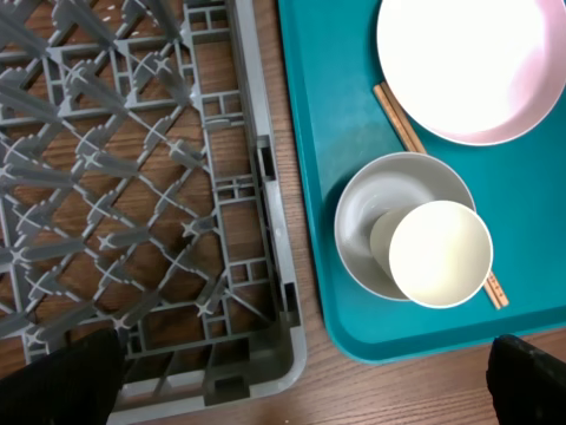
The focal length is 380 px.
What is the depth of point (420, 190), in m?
0.347
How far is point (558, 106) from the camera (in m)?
0.374
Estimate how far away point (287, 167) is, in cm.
34.3
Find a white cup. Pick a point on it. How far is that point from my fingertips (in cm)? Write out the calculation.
Where the fingertips would meet: pixel (304, 349), depth ≈ 9.5 cm
White cup: pixel (430, 242), depth ≈ 26.9 cm
Forward = object depth - fingertip depth = 26.9 - 9.5 = 17.4 cm
Right of the fingertips ≈ 8.7 cm
Down from the fingertips ≈ -1.4 cm
Total distance = √(forward² + right² + down²) = √(17.4² + 8.7² + (-1.4)²) = 19.5 cm
